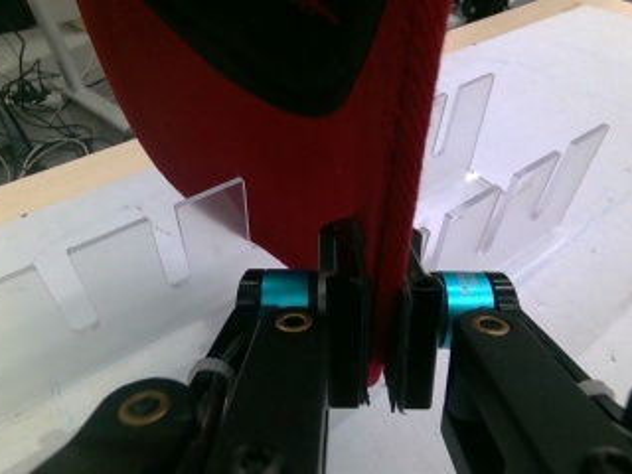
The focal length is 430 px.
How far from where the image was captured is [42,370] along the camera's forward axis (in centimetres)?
16.8

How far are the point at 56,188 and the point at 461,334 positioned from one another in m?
0.31

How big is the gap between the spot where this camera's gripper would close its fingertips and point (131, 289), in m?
0.10

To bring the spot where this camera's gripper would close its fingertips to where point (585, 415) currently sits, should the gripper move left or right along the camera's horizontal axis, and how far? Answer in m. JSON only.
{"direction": "right", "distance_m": 0.021}

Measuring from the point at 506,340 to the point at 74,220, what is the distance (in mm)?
255

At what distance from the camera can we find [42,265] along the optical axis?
230mm

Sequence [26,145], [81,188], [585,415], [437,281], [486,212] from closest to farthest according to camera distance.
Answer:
1. [585,415]
2. [437,281]
3. [486,212]
4. [81,188]
5. [26,145]

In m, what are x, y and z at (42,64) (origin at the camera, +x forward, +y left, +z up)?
(1.829, 1.156, 0.731)

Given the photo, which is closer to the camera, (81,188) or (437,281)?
(437,281)

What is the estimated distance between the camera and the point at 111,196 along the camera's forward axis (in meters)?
0.27

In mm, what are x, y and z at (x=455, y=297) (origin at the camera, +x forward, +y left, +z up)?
(82, -27, -12)

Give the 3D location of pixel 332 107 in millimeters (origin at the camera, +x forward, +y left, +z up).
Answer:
(83, -3, 25)

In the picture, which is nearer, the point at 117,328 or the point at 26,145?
the point at 117,328

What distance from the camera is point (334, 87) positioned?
79 millimetres

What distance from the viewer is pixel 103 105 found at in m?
1.48

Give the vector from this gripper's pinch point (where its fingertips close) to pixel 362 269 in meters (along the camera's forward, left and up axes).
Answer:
(-0.027, 0.003, 0.001)

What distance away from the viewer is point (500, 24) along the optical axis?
18.92 inches

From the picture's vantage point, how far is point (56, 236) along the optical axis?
245 mm

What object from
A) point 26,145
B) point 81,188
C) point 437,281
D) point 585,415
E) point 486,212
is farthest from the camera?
point 26,145

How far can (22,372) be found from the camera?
163 millimetres

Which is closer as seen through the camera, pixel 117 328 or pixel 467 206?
pixel 467 206

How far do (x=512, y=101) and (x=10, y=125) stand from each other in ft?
5.06

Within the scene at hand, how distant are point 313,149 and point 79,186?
259mm

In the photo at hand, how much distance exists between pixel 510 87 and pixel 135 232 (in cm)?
32.2

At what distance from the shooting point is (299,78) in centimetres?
8.2

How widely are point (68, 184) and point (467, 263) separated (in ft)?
0.89

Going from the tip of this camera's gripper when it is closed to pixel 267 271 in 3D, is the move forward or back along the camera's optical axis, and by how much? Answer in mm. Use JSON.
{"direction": "back", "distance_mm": 22}
